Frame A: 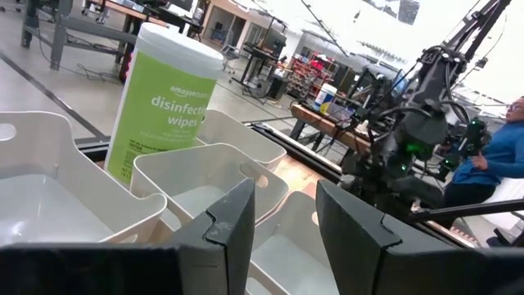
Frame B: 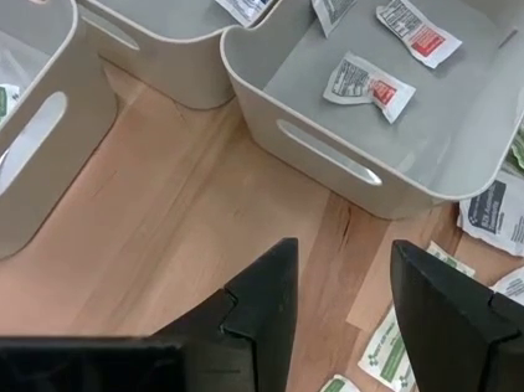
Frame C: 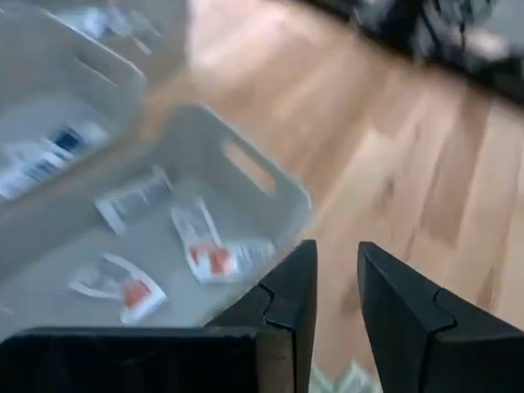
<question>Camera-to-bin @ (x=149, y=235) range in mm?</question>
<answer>281 millimetres.</answer>
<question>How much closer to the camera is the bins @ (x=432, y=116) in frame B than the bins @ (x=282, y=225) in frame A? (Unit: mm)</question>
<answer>143 millimetres.</answer>
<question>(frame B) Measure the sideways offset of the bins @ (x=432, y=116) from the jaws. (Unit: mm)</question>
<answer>71 millimetres to the right.</answer>
